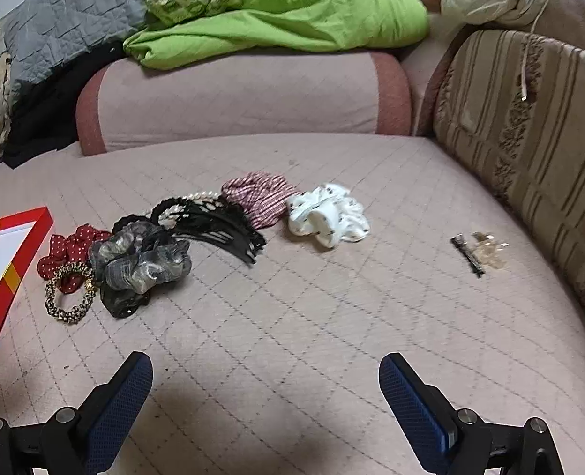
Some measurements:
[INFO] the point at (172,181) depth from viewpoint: 39.3 centimeters
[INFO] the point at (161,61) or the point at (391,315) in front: the point at (391,315)
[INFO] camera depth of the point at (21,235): 28.8 centimeters
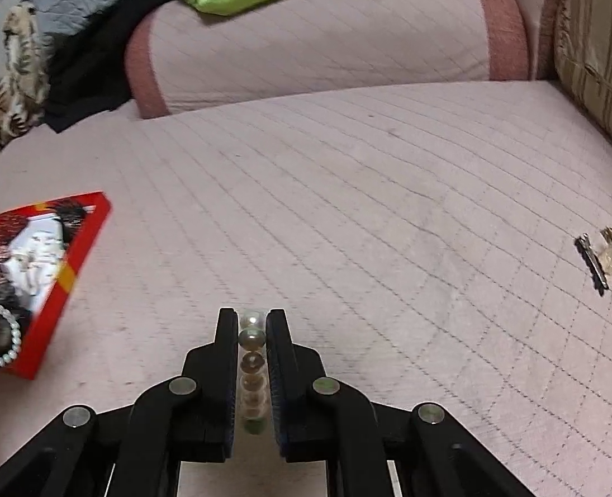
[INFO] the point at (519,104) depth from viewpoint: 42.5 centimeters
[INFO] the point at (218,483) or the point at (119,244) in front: the point at (218,483)
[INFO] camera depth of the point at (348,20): 47.1 centimeters
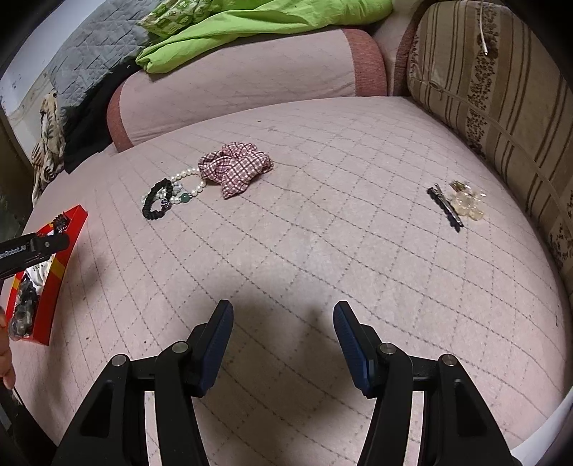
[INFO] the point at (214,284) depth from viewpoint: 18.6 centimeters
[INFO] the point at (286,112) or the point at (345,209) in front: the point at (345,209)
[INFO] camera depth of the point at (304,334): 14.9 centimeters
